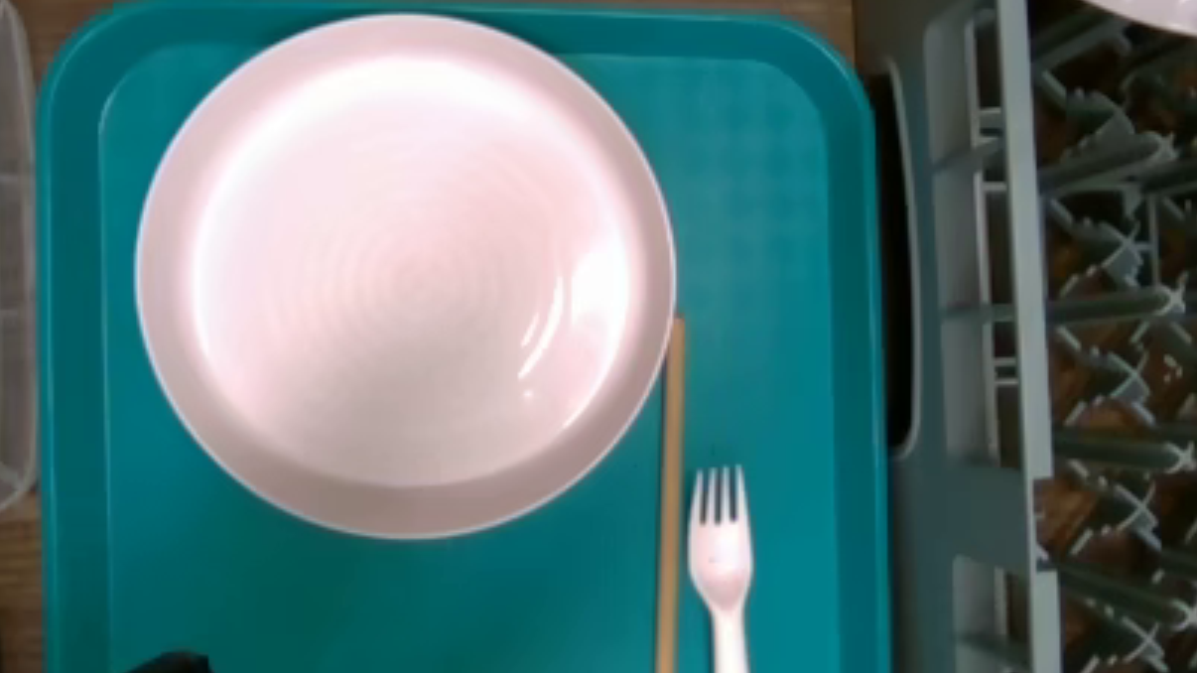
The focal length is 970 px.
The width across the plate works out to 18.6 centimetres.
Straight-line distance, the chopstick @ (674, 349) to the plate @ (409, 272): 10.4 centimetres.
